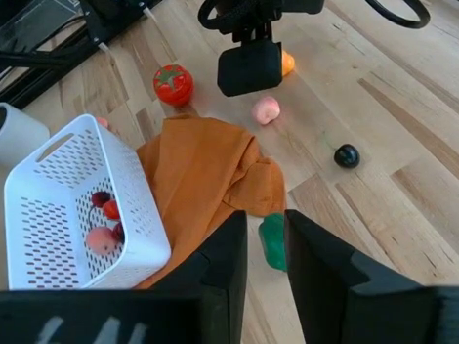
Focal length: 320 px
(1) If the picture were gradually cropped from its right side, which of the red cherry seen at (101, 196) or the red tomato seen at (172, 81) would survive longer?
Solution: The red cherry
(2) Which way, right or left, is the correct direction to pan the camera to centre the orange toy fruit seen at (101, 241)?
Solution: Left
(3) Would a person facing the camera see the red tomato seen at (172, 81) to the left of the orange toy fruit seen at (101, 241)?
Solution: Yes
